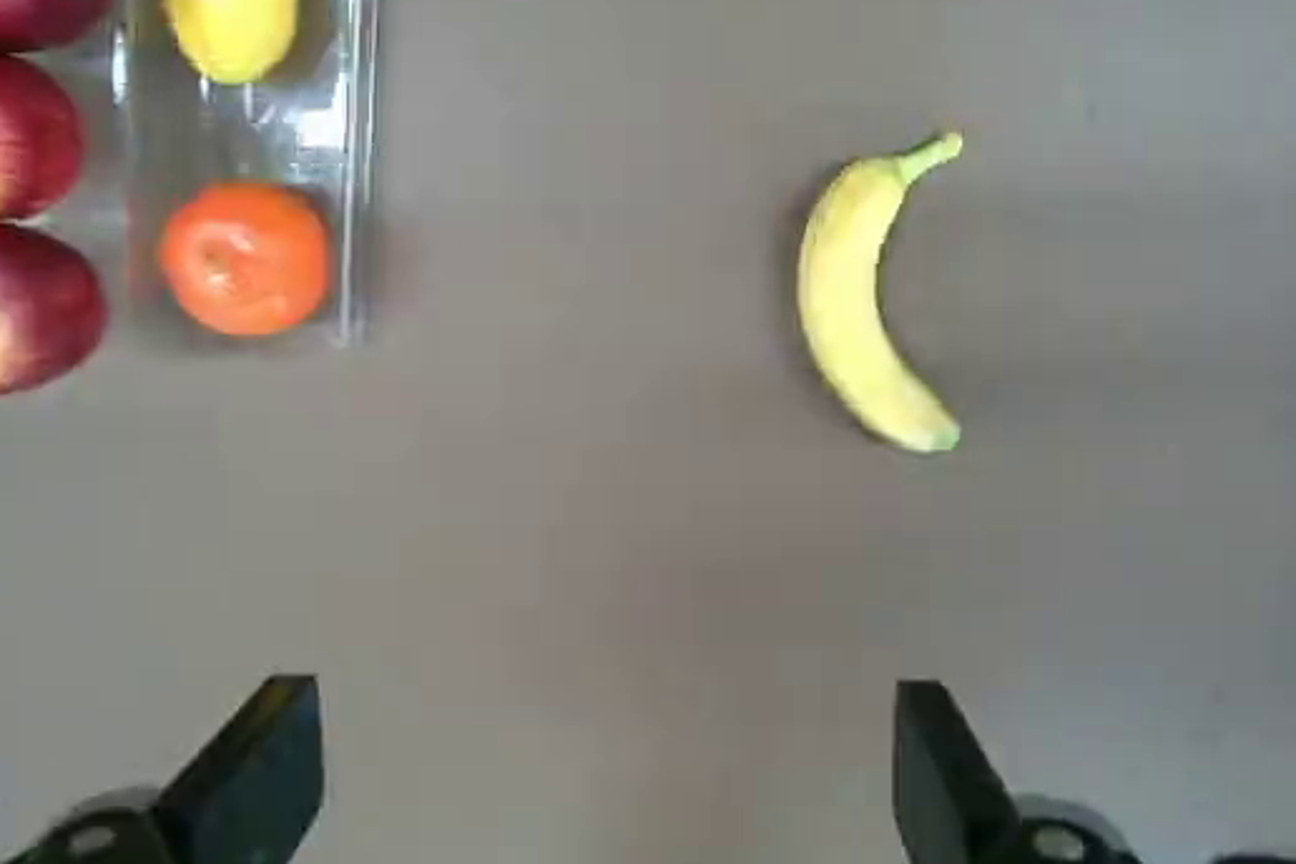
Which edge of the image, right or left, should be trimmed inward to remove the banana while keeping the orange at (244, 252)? right
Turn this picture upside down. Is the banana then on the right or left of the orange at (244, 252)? left
